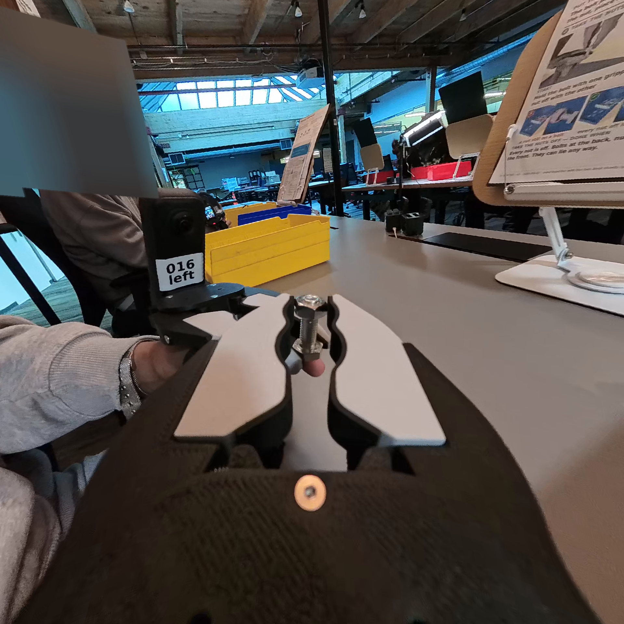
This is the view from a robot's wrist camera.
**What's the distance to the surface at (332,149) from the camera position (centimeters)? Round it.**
Roughly 162 cm.

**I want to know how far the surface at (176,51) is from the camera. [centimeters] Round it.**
Maybe 455 cm.

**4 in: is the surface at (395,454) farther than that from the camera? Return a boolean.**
false

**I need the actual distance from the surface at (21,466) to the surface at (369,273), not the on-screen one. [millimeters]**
550 mm

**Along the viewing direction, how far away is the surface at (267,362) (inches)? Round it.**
Somewhere near 3 in.

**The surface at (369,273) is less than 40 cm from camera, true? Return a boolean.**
false

